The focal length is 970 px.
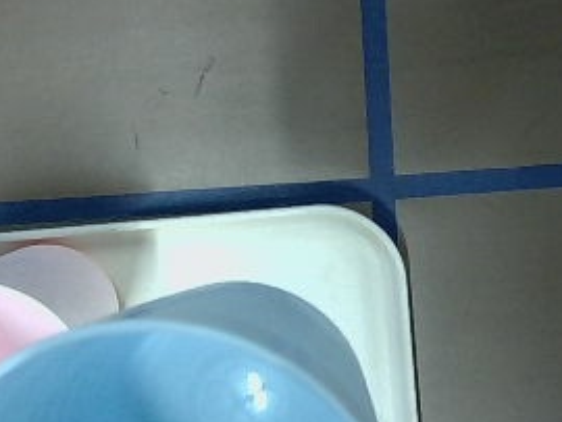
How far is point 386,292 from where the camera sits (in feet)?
1.317

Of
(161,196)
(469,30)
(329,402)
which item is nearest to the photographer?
(329,402)

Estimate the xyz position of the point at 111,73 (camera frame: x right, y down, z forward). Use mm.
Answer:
(-68, -55, 390)

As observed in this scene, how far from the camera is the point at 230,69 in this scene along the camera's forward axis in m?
0.386

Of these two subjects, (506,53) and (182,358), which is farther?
(506,53)

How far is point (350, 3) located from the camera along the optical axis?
37.6 cm

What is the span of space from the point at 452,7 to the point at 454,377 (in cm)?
15.7

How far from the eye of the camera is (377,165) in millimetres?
392

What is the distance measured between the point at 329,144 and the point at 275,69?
3.7 cm

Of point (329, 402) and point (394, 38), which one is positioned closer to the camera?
point (329, 402)

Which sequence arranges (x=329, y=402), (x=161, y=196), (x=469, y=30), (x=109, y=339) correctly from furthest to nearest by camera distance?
(x=161, y=196)
(x=469, y=30)
(x=109, y=339)
(x=329, y=402)

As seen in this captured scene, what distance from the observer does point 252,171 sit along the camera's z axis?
39.6 centimetres

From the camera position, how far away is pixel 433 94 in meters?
0.383

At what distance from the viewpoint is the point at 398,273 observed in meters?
0.392

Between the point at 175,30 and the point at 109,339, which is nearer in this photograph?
the point at 109,339

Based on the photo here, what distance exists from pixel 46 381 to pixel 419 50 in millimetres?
234

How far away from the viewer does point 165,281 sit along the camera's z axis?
40.8 centimetres

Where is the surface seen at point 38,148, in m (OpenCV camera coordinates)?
(-0.099, -0.026, 0.399)

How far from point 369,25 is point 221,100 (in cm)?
6.6

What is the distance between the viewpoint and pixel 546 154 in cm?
38.6

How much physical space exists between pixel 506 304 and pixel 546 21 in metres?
0.118

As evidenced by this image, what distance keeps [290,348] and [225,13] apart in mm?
241

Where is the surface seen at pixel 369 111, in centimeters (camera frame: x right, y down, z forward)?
(3.6, -4.0, 38.6)
